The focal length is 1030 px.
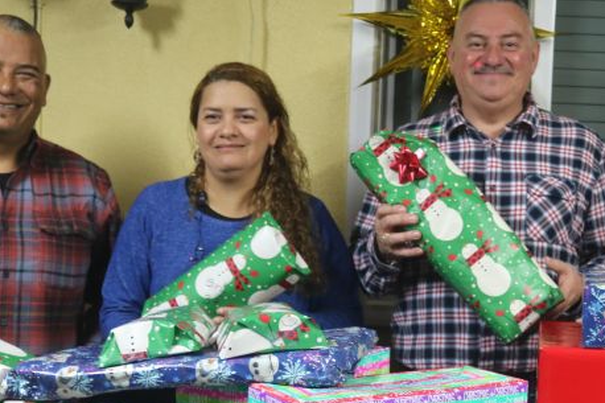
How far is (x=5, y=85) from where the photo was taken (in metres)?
2.53

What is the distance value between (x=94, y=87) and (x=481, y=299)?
61.4 inches

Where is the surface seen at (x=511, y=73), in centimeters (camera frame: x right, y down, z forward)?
(49, -30, 243)

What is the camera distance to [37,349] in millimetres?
2537

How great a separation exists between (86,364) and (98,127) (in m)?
1.69

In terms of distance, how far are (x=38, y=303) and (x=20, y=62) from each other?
1.86ft

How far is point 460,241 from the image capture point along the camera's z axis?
2.06 meters

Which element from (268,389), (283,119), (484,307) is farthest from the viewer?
(283,119)

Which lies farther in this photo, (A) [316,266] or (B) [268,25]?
(B) [268,25]

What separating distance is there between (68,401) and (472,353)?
1.05 metres

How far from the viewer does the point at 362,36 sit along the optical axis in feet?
9.92

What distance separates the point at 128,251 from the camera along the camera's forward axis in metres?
2.38

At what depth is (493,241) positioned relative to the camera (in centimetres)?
206

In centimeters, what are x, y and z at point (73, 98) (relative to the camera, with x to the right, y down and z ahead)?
(-67, -30, 317)

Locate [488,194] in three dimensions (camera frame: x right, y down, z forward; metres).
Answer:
(0.44, -0.02, 2.41)

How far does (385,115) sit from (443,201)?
1042 millimetres

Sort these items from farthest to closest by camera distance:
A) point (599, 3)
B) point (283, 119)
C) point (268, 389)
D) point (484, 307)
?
point (599, 3), point (283, 119), point (484, 307), point (268, 389)

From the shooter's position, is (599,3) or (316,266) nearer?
(316,266)

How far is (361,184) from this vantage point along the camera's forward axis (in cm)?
304

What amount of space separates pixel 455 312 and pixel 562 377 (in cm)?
70

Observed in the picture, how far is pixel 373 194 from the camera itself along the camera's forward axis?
8.07 feet

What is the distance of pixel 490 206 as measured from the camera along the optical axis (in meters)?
2.14

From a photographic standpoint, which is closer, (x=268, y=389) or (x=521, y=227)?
(x=268, y=389)
